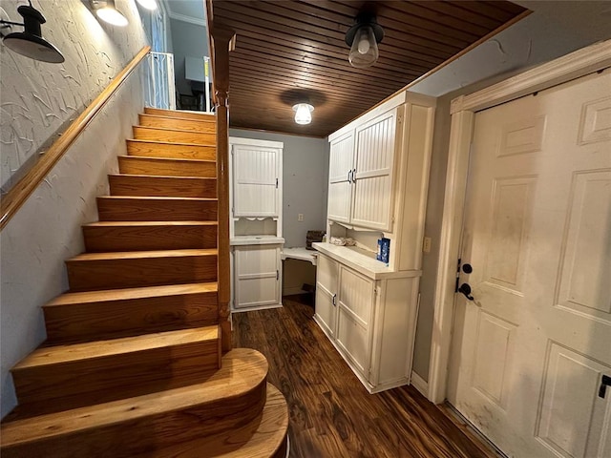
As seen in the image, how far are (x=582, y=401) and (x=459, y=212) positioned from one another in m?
1.03

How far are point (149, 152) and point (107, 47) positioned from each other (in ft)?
2.76

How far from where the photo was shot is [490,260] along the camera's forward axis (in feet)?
4.81

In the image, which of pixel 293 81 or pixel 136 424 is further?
pixel 293 81

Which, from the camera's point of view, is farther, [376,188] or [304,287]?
[304,287]

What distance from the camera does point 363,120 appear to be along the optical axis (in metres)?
2.10

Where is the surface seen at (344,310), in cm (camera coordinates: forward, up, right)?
(224, -74, 35)

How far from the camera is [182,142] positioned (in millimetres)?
2646

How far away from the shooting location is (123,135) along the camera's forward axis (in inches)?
90.8

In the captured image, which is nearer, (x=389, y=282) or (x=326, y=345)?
(x=389, y=282)

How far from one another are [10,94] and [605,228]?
8.63ft

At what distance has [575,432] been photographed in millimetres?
1123

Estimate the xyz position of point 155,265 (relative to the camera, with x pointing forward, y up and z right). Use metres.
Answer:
(1.61, -0.24, -0.98)

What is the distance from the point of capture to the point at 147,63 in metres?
3.09

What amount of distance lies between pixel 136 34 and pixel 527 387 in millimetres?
4452

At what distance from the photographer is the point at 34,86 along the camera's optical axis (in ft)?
4.08

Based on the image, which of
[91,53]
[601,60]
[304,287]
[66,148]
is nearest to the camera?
[601,60]

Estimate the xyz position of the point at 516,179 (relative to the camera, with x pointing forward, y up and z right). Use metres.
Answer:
(1.33, 0.27, 1.14)

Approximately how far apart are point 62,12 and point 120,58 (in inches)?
36.4

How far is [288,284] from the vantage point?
146 inches

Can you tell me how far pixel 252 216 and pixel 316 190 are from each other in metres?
1.14

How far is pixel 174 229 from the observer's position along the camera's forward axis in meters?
1.81

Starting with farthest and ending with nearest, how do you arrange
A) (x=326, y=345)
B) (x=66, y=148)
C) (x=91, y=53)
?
1. (x=326, y=345)
2. (x=91, y=53)
3. (x=66, y=148)
